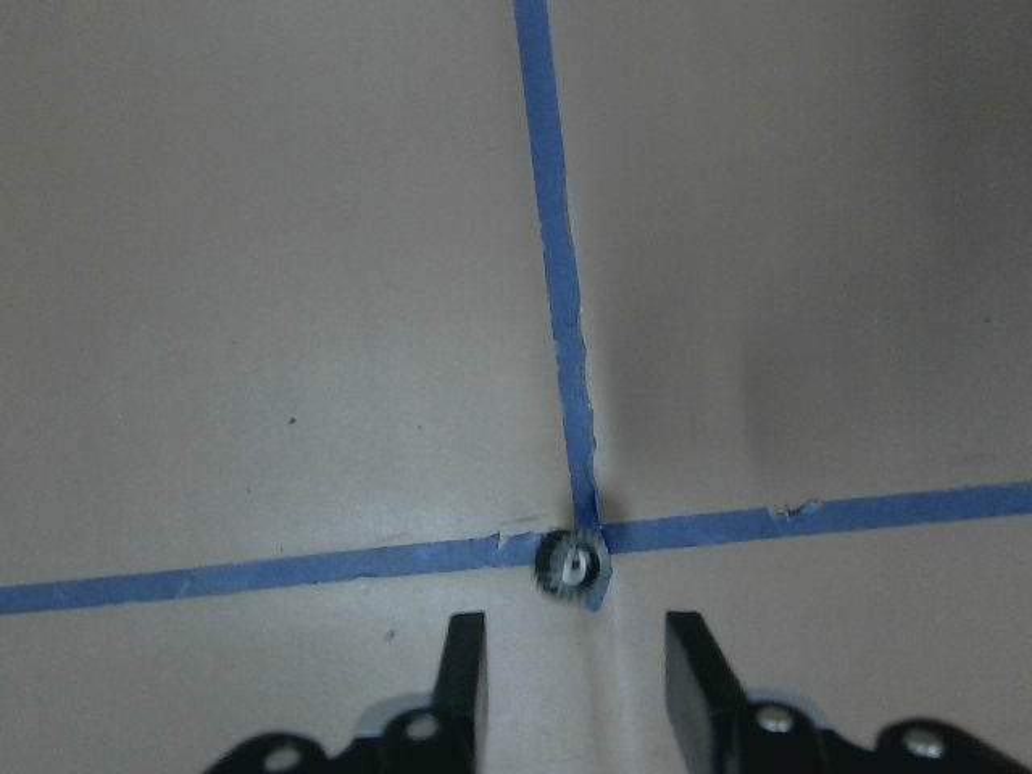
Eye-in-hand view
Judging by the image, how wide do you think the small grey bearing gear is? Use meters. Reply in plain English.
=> Approximately 0.024 m.
